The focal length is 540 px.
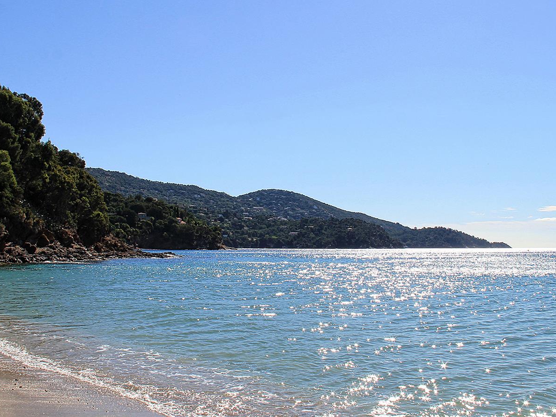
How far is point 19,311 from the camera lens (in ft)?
57.6

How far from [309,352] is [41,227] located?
57857mm

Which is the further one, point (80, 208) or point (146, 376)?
point (80, 208)

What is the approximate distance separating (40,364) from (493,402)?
774 centimetres

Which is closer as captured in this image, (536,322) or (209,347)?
(209,347)

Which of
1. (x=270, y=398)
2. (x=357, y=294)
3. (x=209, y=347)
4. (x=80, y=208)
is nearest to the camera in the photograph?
(x=270, y=398)

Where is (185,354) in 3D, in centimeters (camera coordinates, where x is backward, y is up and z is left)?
(-1143, -310, 197)

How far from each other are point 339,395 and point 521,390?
311 cm

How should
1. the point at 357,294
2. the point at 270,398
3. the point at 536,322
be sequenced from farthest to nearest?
the point at 357,294
the point at 536,322
the point at 270,398

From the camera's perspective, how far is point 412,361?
11270 mm

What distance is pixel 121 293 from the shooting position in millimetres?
25683

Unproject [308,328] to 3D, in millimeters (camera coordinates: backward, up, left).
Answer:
(-15433, -3404, -848)

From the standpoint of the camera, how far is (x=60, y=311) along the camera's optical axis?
1798cm

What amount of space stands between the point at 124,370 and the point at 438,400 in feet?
17.6

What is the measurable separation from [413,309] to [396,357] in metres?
9.61

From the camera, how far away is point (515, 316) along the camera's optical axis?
19.3m

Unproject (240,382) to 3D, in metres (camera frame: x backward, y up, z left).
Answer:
(-9.20, -2.95, 0.64)

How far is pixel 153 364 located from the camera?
33.7ft

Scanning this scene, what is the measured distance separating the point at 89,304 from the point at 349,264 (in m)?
57.1

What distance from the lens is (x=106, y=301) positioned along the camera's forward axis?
21.7 m

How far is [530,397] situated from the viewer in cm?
874

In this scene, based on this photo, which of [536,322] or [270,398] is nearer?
[270,398]

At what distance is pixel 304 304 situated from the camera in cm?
2238
